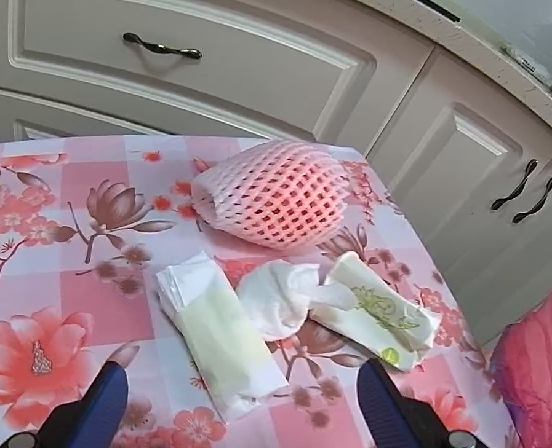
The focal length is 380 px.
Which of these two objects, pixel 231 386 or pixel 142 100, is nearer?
pixel 231 386

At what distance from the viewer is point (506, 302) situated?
80.2 cm

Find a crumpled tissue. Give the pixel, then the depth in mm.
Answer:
(280,296), 222 mm

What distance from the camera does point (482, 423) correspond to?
0.842ft

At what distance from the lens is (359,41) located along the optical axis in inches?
19.02

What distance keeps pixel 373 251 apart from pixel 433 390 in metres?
0.138

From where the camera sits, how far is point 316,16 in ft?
1.527

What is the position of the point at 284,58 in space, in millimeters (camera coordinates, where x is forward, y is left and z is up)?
(518, -15, 242)

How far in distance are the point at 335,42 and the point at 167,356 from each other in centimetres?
46.8

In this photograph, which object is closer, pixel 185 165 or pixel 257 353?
pixel 257 353

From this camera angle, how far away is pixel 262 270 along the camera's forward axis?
0.760ft

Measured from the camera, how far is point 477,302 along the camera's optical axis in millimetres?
824

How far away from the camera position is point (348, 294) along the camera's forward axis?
0.771 ft

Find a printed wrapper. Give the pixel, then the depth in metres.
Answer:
[378, 314], 0.255 metres

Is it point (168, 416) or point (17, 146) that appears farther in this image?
point (17, 146)

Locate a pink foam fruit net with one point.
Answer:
(277, 201)

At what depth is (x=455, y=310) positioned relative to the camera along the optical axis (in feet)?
1.096

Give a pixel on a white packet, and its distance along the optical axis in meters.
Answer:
[218,336], 0.198 meters

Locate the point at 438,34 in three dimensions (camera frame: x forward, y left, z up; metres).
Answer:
(0.428, -0.218, 0.256)

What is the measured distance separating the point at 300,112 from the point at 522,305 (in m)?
0.719

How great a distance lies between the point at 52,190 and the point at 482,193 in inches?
25.84
